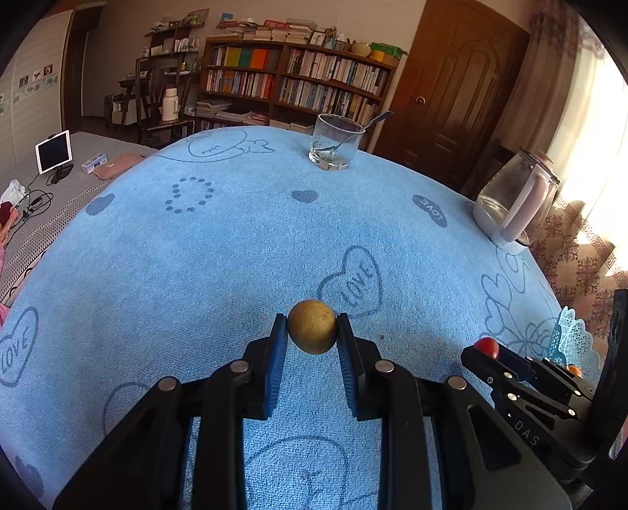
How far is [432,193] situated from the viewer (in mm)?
404

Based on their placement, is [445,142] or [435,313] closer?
[435,313]

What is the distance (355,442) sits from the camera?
116 millimetres

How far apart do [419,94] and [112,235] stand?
2009 millimetres

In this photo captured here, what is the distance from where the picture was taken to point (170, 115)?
4.264ft

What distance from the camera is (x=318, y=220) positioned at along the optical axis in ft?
0.825

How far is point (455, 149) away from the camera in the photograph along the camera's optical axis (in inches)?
60.99

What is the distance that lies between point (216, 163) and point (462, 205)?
1.501 feet

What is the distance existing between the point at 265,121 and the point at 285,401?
207.2cm

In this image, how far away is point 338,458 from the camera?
107mm

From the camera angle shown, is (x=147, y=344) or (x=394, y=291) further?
(x=394, y=291)

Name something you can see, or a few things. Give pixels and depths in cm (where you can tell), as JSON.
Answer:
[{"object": "wide wooden bookcase", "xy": [298, 77], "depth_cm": 145.4}, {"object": "curtain", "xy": [581, 130]}, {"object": "dark panelled door", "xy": [451, 90], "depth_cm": 127.6}]

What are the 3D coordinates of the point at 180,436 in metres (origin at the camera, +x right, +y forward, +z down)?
(-0.038, 0.047, 0.051)

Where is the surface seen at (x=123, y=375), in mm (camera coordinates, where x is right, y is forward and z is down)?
(-116, 102, 73)

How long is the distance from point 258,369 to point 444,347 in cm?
17.8

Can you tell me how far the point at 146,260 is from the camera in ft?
0.528

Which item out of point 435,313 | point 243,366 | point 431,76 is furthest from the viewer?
point 431,76

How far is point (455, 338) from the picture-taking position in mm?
190
